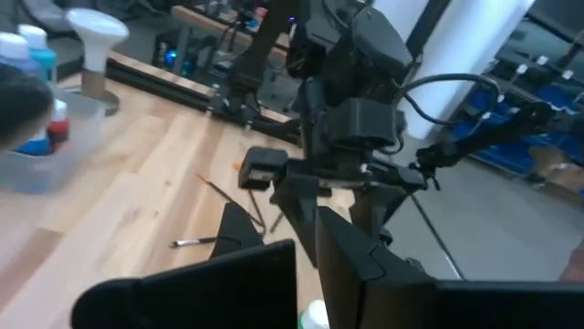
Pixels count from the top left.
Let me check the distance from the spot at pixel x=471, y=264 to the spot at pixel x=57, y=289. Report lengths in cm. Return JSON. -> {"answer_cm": 260}
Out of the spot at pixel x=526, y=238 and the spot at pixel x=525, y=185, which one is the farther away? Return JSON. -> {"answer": "spot at pixel x=525, y=185"}
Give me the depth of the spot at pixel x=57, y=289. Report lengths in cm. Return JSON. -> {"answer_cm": 30}
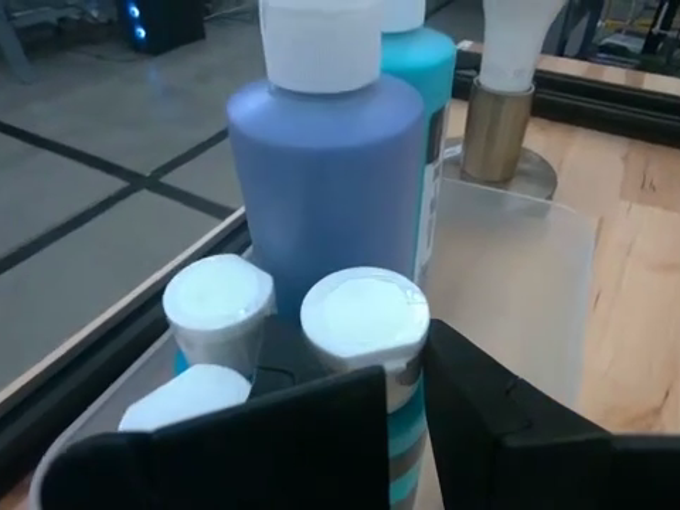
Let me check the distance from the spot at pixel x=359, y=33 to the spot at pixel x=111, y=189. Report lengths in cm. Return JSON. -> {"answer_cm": 201}
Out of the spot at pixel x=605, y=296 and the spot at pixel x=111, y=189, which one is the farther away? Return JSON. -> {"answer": "spot at pixel x=111, y=189"}
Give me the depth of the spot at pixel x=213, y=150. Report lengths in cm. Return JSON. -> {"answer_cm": 209}
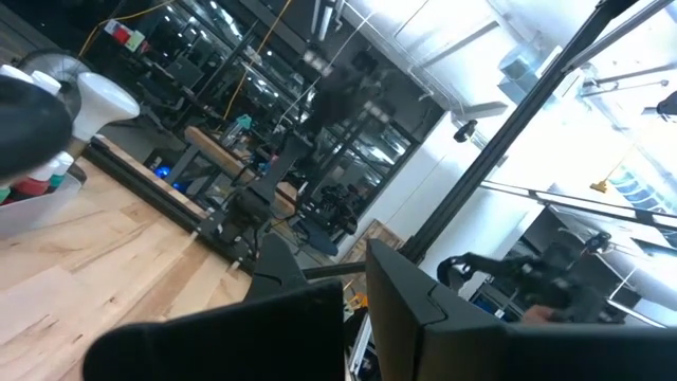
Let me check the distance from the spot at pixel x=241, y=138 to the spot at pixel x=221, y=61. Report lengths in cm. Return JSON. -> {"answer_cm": 216}
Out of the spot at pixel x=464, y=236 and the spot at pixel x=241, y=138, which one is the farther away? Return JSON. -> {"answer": "spot at pixel x=464, y=236"}
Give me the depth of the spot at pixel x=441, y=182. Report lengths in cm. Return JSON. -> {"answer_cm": 428}
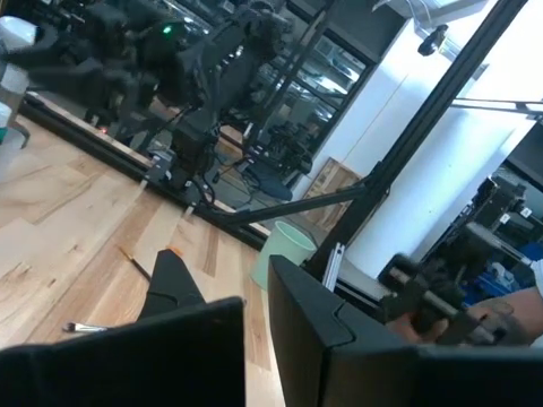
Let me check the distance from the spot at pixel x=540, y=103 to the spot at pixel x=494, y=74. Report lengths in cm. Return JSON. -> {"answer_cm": 48}
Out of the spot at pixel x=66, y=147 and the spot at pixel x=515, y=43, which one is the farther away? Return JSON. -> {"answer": "spot at pixel x=515, y=43"}
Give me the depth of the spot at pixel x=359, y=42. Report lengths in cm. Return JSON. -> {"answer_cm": 405}
